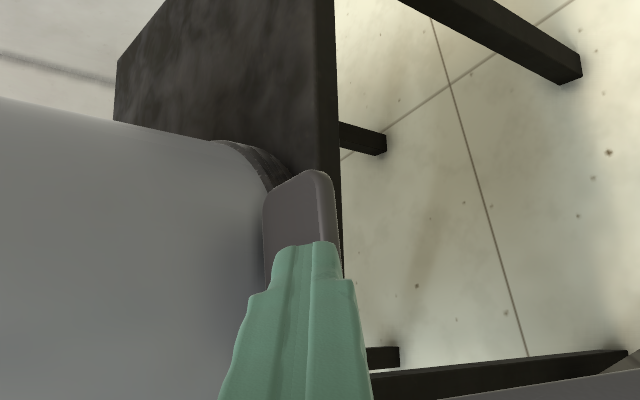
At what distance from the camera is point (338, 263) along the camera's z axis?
0.541ft

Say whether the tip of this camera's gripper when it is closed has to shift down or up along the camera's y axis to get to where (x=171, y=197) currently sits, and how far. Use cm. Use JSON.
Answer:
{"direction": "up", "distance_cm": 2.8}

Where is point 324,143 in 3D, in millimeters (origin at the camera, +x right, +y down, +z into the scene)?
(3, -34, 312)

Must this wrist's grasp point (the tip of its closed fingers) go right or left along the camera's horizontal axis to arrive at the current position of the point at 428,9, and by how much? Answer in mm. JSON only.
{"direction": "right", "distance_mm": 108}

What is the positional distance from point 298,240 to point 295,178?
3.0 cm

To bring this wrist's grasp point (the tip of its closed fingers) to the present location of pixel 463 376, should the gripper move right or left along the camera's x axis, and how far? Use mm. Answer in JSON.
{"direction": "right", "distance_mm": 110}

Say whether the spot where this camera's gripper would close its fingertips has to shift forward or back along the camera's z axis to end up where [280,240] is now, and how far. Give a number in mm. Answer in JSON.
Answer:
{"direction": "forward", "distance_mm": 62}

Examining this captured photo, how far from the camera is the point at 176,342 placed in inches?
8.80

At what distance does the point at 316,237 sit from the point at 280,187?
0.131 feet

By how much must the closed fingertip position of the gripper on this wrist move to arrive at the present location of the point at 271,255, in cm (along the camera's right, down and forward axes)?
(-2.0, 0.0, 6.7)

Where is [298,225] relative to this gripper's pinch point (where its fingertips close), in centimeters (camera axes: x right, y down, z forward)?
(-0.7, -1.5, 5.2)

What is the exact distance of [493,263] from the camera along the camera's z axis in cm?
71.1

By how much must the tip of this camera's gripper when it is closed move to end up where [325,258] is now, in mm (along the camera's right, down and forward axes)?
(5, -8, -21)

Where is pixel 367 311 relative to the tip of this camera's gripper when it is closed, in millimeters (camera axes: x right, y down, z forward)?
(85, 166, 707)

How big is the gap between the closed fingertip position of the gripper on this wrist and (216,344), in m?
0.078

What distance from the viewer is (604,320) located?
59.0 cm

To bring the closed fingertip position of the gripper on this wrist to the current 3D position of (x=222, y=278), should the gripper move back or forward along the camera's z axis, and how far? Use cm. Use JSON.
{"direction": "forward", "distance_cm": 6.0}

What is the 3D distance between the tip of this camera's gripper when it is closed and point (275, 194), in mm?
79

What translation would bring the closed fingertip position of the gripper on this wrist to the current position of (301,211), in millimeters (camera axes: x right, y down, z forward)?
(-5, -21, 52)

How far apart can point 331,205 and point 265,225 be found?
0.149 feet
